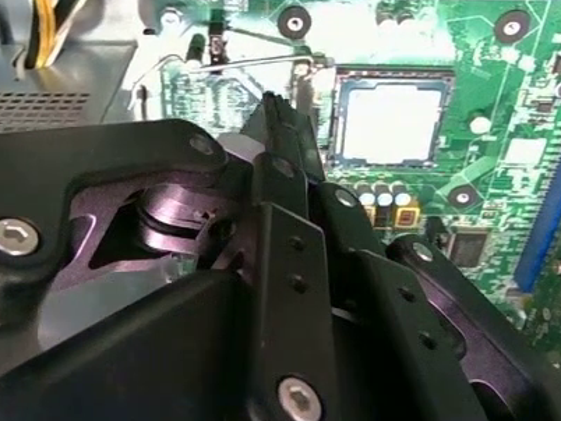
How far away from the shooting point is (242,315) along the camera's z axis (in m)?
0.080

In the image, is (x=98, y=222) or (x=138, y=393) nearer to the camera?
(x=138, y=393)

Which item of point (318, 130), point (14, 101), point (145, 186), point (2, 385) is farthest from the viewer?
point (318, 130)

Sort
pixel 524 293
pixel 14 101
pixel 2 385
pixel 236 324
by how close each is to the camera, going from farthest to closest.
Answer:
pixel 524 293, pixel 14 101, pixel 236 324, pixel 2 385

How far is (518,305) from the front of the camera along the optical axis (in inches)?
11.15

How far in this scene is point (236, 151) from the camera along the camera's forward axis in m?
0.132

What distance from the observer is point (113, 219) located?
11.2 cm

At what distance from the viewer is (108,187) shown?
0.092 m

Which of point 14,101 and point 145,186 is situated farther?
point 14,101

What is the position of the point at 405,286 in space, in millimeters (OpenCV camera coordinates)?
(22, 13, 102)

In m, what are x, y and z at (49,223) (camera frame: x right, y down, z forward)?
(-0.032, 0.002, 0.074)

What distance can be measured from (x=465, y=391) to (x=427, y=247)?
51 mm

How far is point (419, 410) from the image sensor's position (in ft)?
0.251

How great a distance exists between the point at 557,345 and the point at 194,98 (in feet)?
0.587

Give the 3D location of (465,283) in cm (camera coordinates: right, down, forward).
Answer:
(4.0, 1.6, 12.4)

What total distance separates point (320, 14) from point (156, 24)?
0.058 meters

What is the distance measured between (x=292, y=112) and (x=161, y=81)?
68mm

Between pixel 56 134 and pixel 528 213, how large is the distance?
21.4 cm

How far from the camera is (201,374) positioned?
0.237 ft

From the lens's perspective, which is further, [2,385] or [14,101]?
[14,101]

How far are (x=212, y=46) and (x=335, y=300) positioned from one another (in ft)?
0.379

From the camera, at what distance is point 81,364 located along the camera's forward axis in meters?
0.064

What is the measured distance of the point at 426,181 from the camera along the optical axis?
0.777ft
